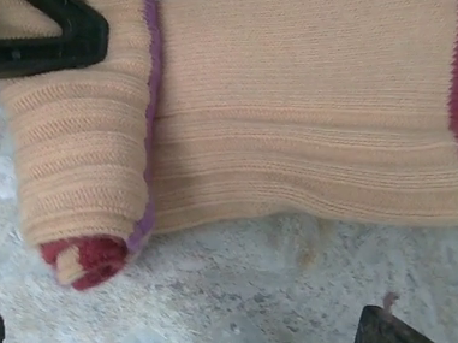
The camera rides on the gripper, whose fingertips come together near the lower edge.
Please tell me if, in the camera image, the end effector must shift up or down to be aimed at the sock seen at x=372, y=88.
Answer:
Up
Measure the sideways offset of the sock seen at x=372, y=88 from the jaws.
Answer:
Right 0.052 metres
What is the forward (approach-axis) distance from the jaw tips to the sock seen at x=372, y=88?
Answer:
0.053 metres
